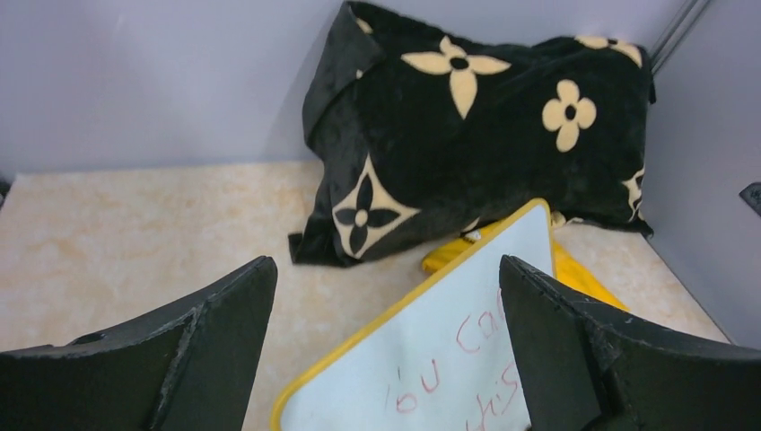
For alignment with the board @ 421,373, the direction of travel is right.
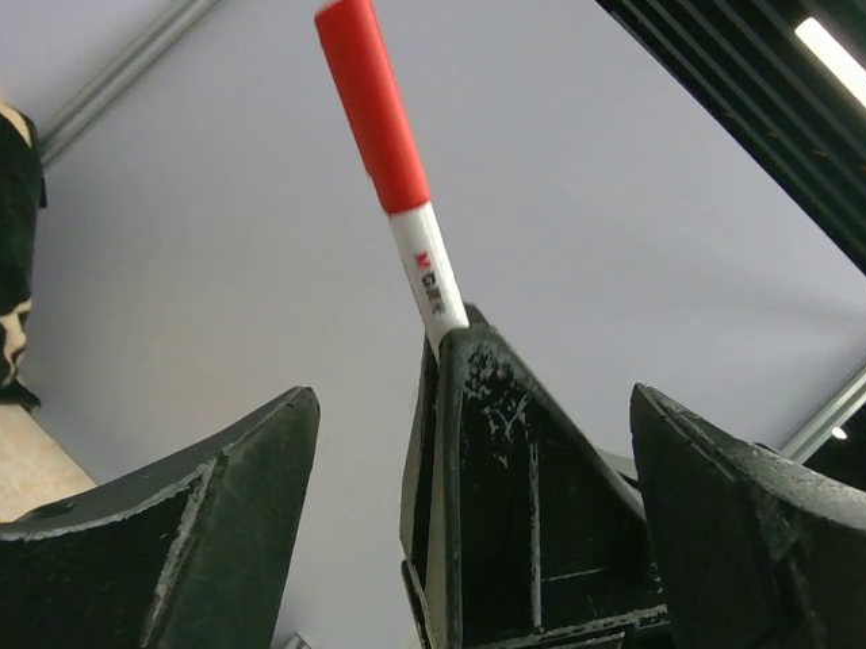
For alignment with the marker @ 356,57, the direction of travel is left.
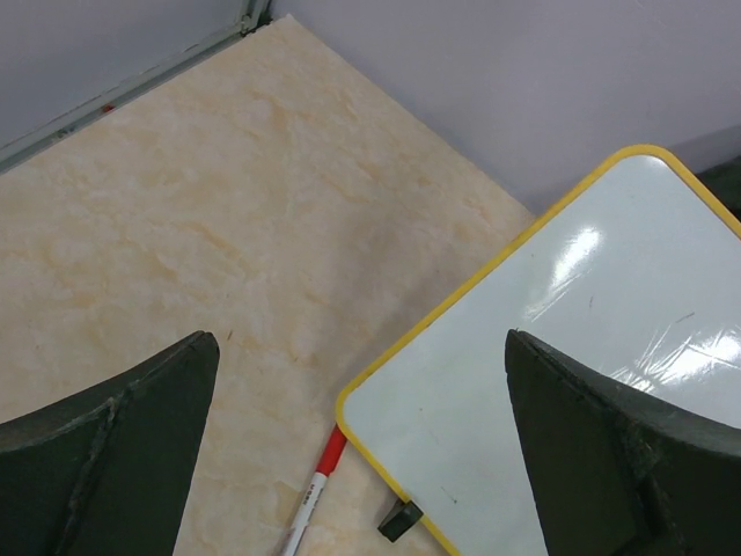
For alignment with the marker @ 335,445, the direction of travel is left.
